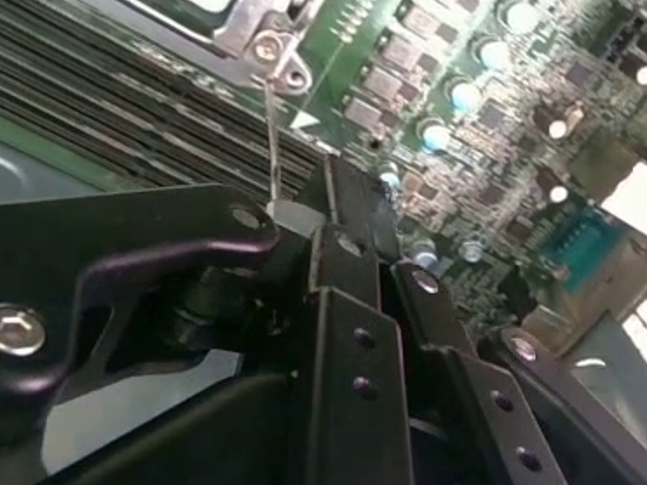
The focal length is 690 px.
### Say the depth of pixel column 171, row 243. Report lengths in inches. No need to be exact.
4

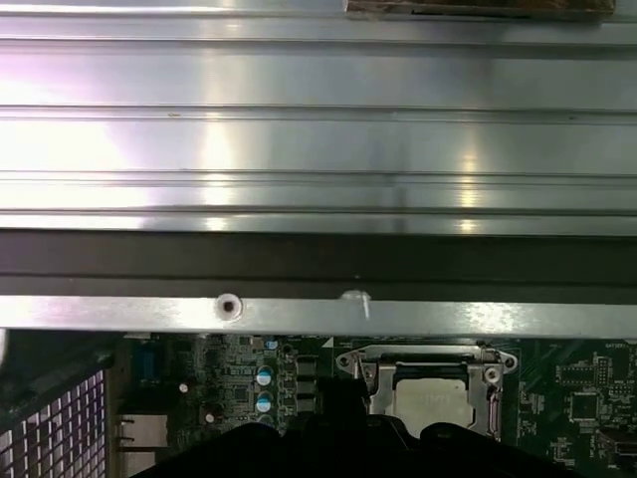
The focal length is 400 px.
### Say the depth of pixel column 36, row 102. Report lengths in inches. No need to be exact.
9

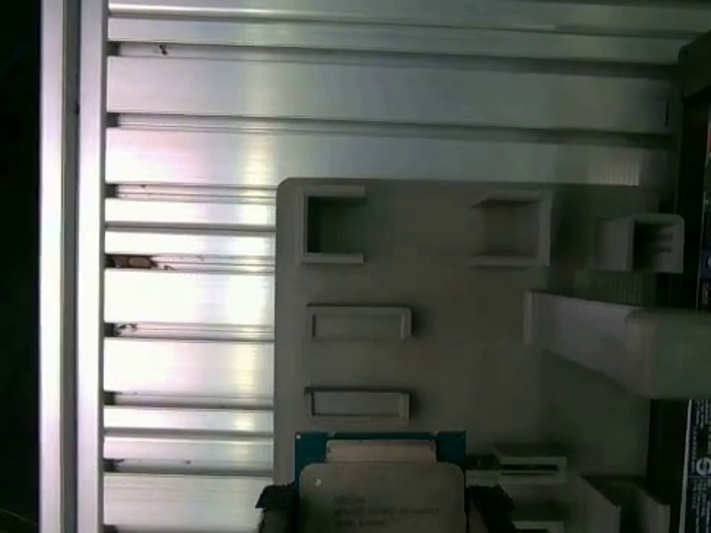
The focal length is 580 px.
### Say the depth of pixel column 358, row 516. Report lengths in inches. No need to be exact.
6

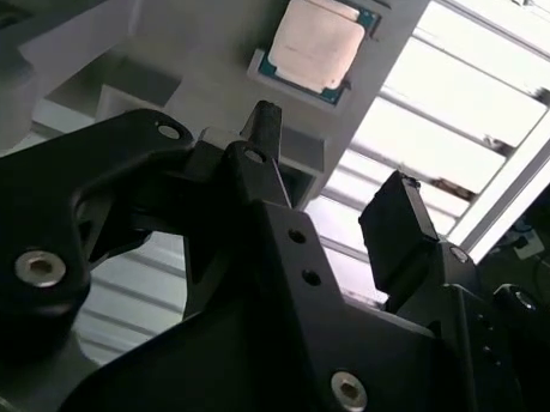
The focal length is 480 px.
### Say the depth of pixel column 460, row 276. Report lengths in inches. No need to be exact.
4

